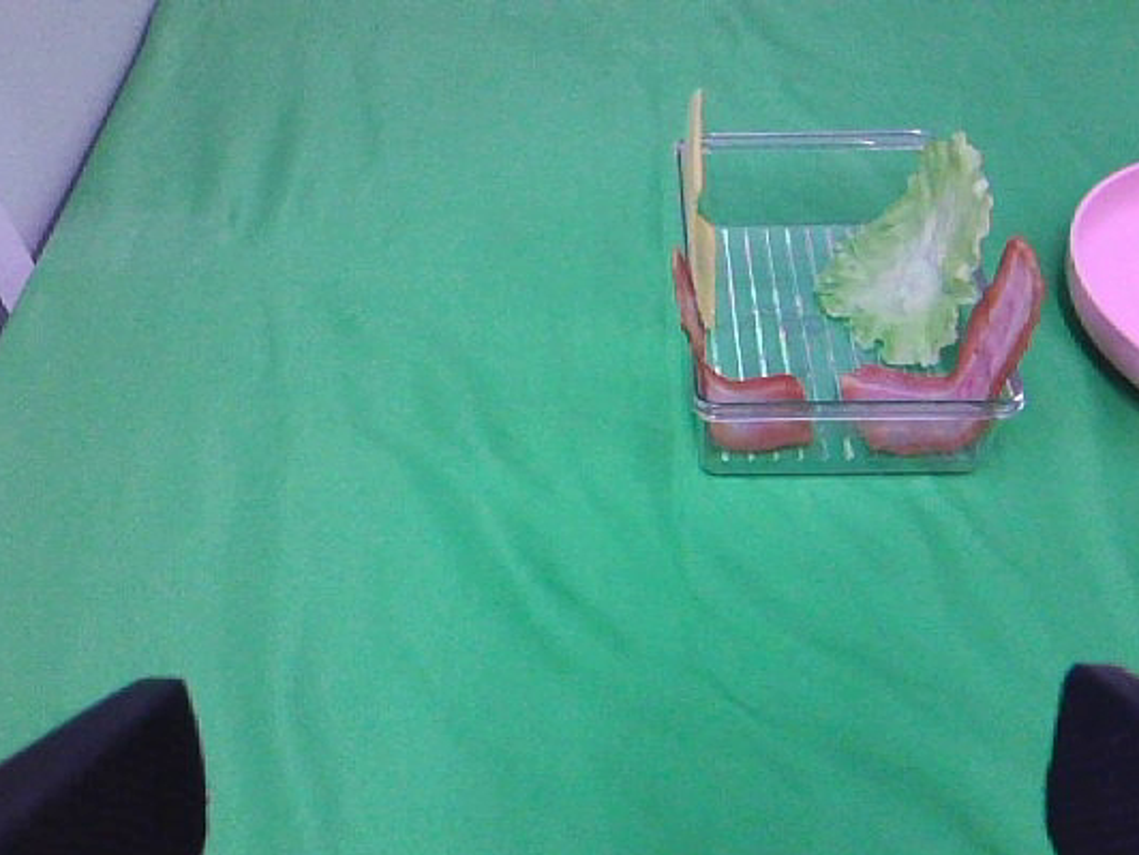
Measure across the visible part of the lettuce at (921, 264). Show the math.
Real span ≈ 8.9 cm
Endpoints: (857, 339), (988, 189)
Apparent span = √((988 − 857)² + (339 − 189)²) = 199 px
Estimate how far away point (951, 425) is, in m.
0.445
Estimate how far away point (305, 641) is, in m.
0.407
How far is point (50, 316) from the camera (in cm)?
52.1
